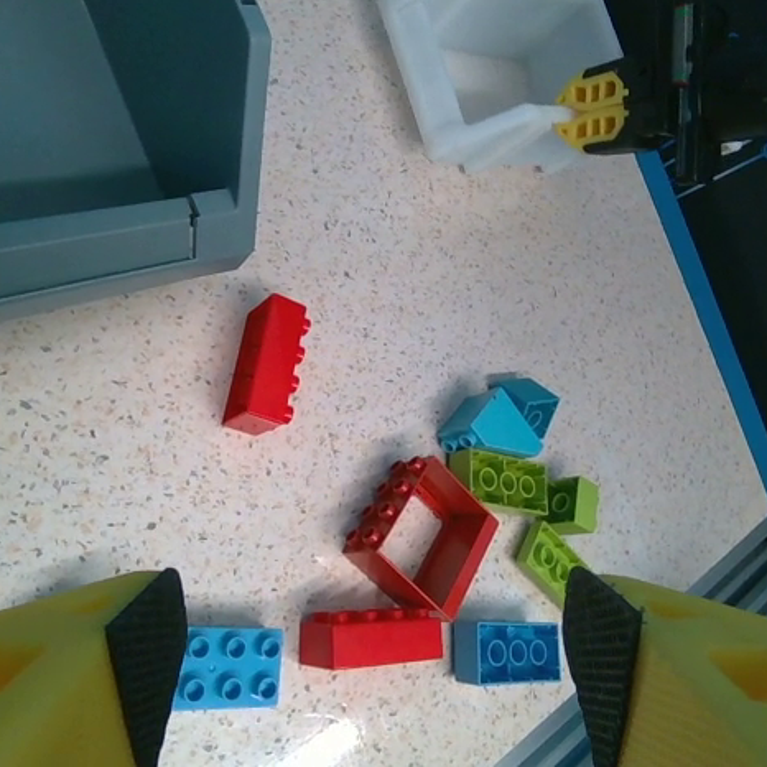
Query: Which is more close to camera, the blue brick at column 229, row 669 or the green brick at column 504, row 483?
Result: blue brick
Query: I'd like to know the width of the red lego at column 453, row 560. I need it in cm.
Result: 6.5
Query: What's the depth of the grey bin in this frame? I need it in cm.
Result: 30.1
